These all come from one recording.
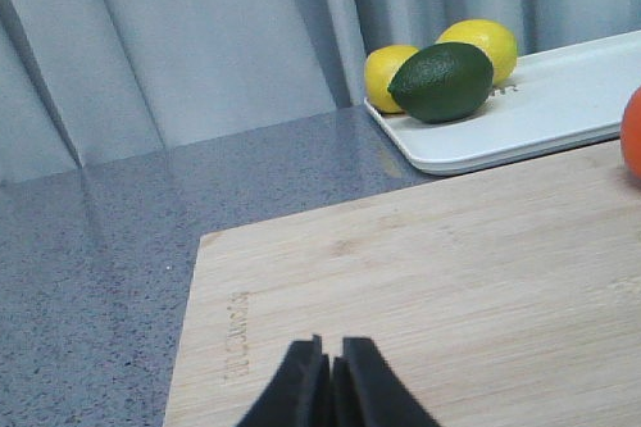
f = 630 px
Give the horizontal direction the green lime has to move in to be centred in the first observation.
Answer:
Left
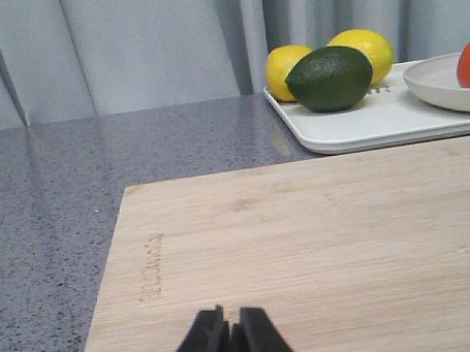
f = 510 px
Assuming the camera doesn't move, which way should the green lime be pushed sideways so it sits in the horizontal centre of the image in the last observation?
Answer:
Left
